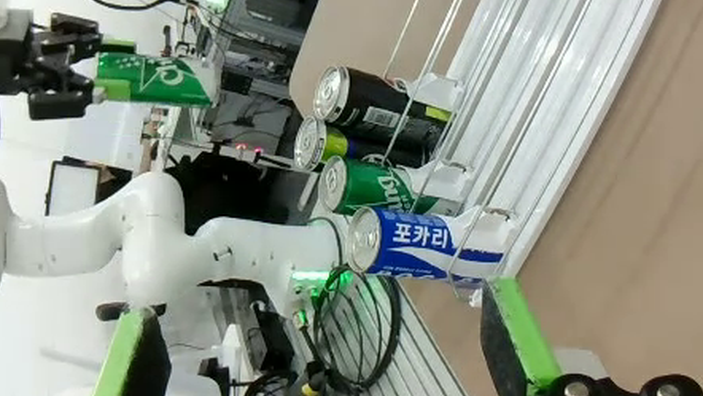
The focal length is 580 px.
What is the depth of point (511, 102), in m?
0.526
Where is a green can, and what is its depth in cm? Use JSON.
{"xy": [353, 185], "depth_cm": 49.6}
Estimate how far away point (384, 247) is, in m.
0.429
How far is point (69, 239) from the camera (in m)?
0.884
